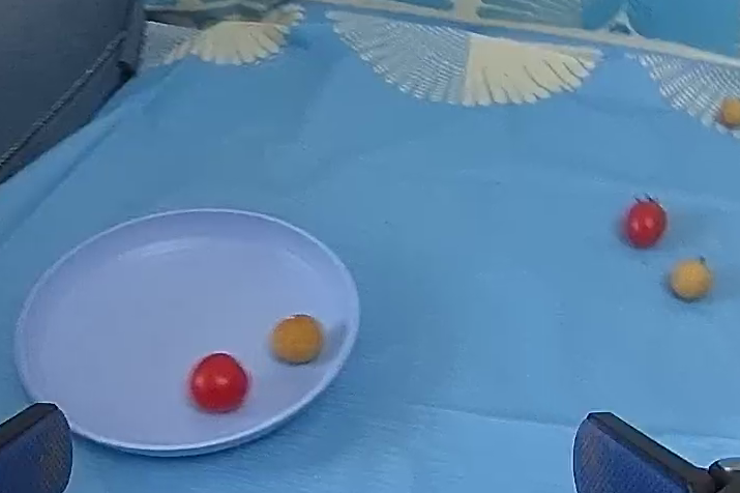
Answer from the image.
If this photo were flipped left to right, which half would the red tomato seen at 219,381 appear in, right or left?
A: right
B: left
A
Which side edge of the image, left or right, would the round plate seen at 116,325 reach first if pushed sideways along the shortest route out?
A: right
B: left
B
